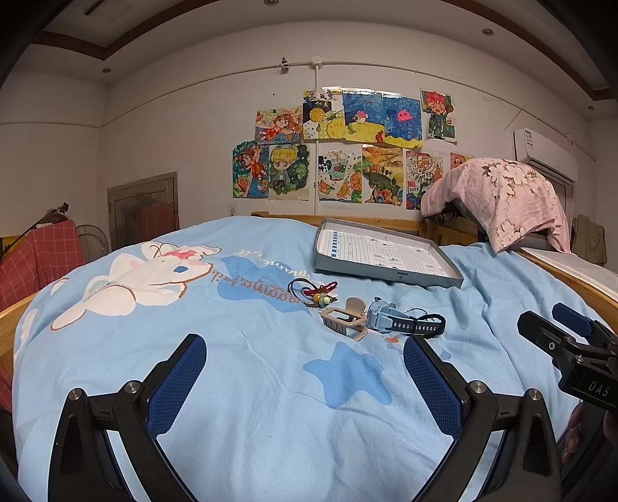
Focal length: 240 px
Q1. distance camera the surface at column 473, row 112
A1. Roughly 103.4cm from the viewpoint.

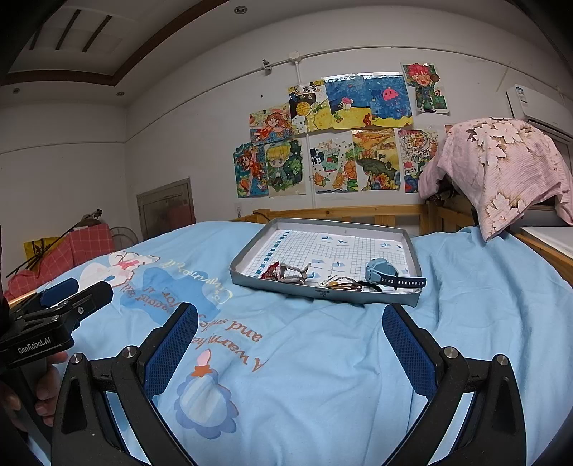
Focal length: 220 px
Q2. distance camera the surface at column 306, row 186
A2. Roughly 130.7cm from the viewpoint.

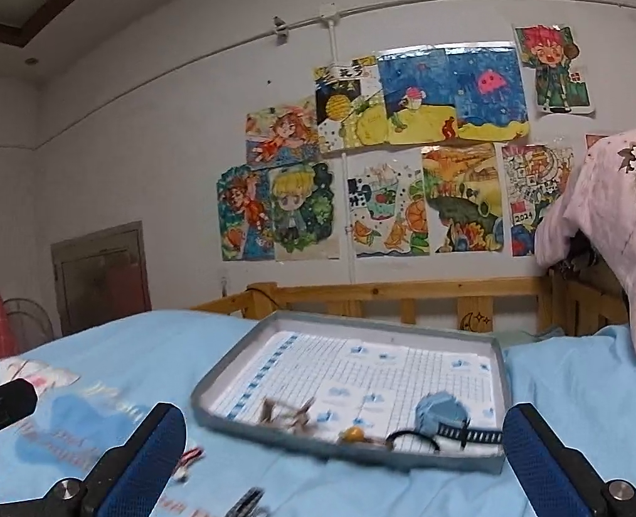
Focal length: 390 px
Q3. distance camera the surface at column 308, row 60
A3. Roughly 135.6cm from the viewpoint.

